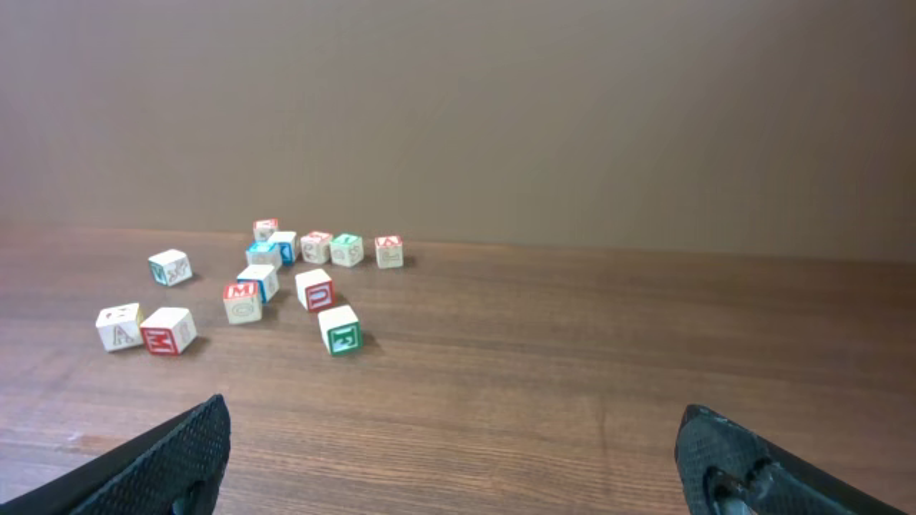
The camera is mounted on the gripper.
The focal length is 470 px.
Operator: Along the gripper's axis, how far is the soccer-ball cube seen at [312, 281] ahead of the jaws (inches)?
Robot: 13.9 inches
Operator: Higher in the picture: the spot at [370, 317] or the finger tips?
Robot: the spot at [370, 317]
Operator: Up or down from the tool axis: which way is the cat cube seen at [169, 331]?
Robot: down
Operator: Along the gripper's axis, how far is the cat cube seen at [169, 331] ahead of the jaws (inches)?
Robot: 10.5 inches
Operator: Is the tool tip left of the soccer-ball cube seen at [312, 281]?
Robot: no
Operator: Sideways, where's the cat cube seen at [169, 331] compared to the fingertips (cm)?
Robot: left by 25.2 centimeters
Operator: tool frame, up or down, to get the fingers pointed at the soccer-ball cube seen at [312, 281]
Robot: down
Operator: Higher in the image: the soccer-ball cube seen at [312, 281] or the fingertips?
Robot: the soccer-ball cube seen at [312, 281]
